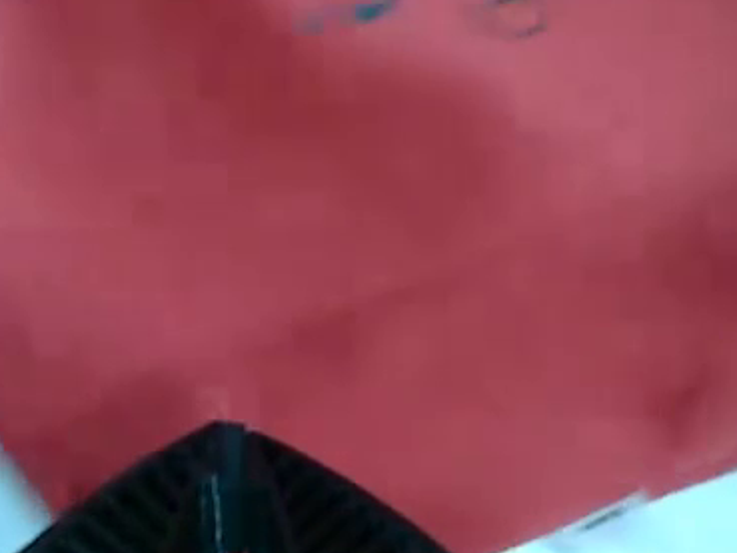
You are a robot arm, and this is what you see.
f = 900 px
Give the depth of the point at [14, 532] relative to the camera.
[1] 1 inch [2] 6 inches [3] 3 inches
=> [2] 6 inches
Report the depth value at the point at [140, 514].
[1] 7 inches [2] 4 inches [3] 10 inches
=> [2] 4 inches
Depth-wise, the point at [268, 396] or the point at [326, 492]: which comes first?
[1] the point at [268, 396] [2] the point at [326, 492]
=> [2] the point at [326, 492]
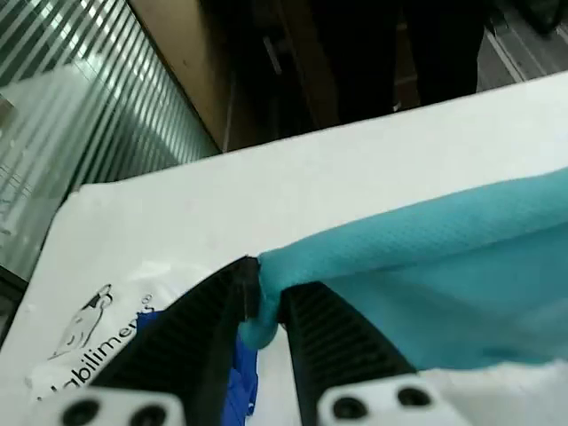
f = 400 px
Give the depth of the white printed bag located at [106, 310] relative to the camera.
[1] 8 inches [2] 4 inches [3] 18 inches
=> [3] 18 inches
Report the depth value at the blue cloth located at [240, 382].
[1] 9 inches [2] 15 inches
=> [2] 15 inches
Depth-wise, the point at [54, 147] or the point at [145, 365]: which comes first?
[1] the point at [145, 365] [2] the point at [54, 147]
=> [1] the point at [145, 365]
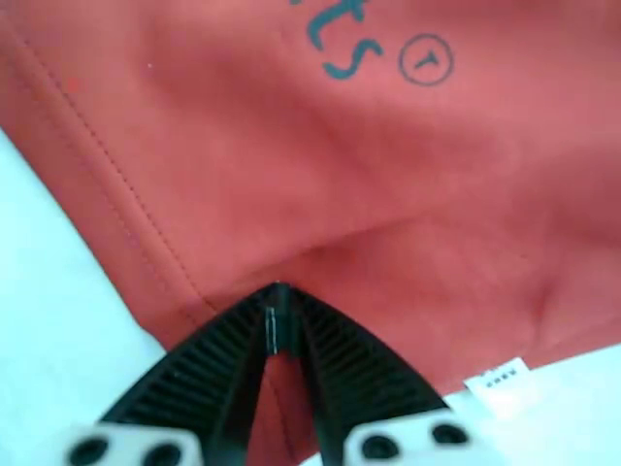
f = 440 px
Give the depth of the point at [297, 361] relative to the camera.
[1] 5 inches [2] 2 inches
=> [1] 5 inches
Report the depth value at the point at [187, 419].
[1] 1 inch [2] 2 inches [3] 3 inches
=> [3] 3 inches
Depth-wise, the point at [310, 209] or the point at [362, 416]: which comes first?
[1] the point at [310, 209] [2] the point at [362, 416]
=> [2] the point at [362, 416]
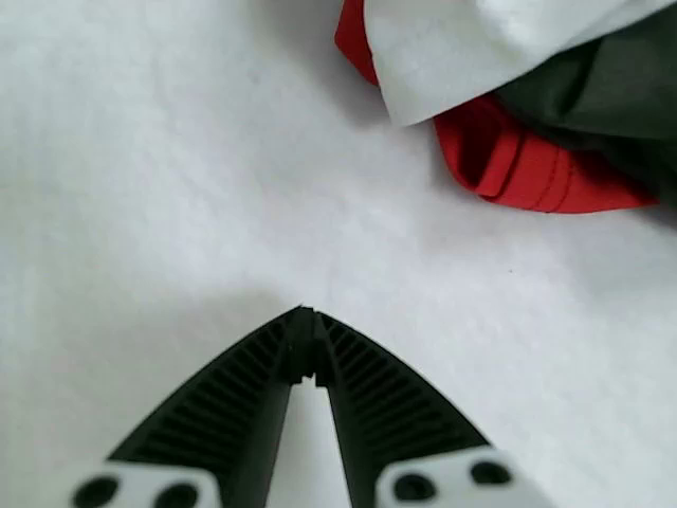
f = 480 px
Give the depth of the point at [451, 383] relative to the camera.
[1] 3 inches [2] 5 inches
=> [2] 5 inches
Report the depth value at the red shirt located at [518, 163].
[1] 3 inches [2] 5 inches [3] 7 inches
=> [2] 5 inches
